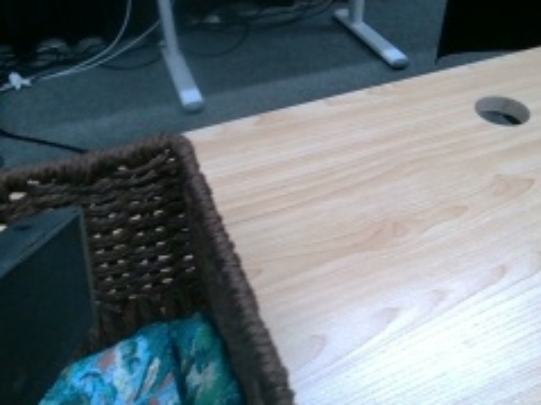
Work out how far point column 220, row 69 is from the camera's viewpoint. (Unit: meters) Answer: Point column 220, row 69 sits about 1.719 meters away.
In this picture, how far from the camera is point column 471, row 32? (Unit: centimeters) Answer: 141.2 centimeters or so.
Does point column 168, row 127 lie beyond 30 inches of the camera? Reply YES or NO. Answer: YES
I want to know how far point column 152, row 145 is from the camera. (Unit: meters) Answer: It's 0.236 meters away.
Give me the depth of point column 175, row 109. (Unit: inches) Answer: That's 61.0 inches.
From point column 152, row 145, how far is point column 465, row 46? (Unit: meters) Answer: Approximately 1.434 meters.
